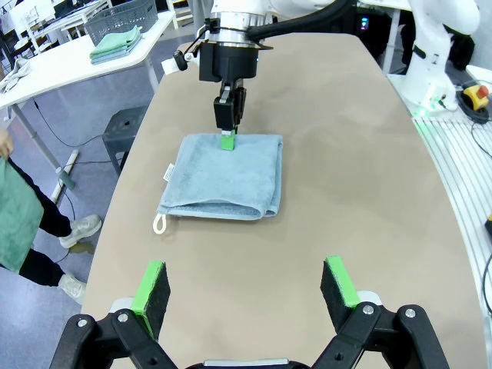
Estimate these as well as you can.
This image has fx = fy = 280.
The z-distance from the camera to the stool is 134.6 cm.
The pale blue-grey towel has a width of 18.7 cm.
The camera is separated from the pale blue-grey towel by 45.8 cm.
